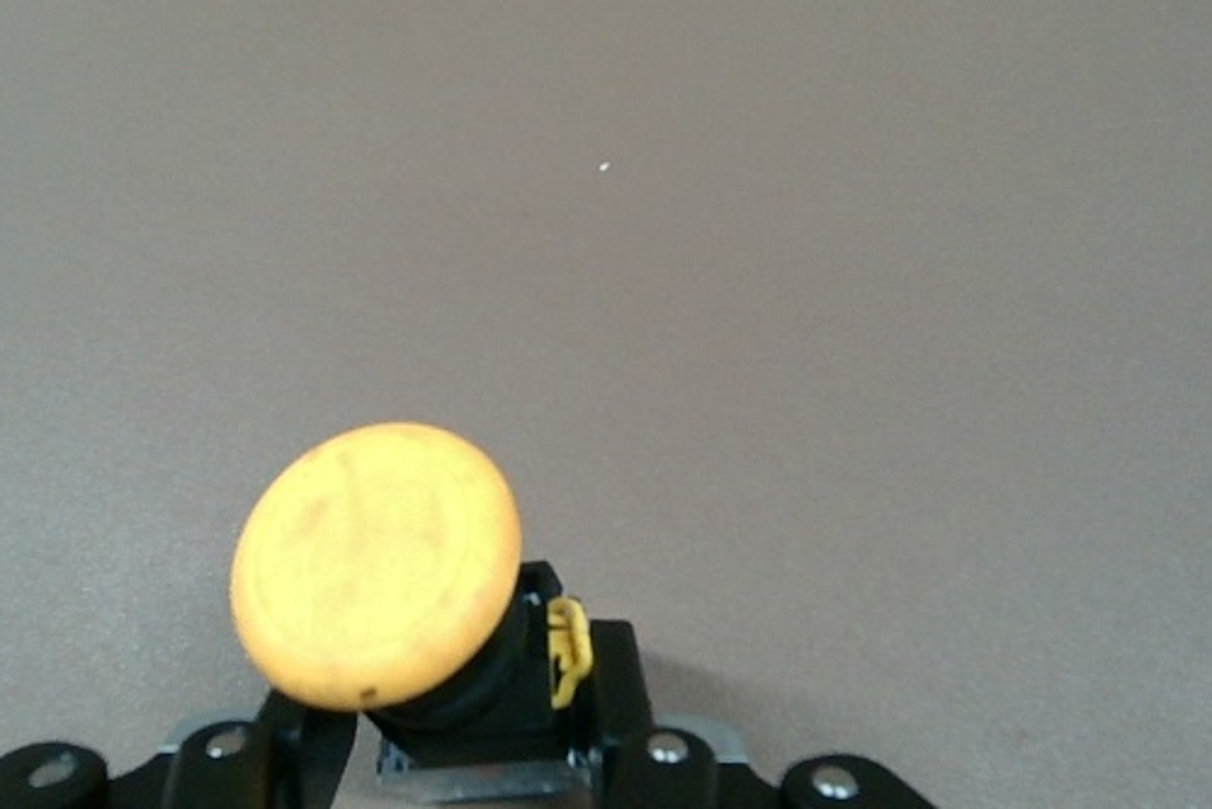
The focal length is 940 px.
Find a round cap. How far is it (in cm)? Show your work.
Pixel: (380, 555)
Opposite edges: (267, 674), (485, 456)
Size in the image = √((485 − 267)² + (674 − 456)²) = 308 px
Real size ≈ 3.5 cm
Distance = focal length × real size / size in the image = 940 × 3.5 / 308 = 10.7 cm
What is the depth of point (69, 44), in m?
0.301
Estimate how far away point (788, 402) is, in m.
0.198
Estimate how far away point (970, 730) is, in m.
0.161
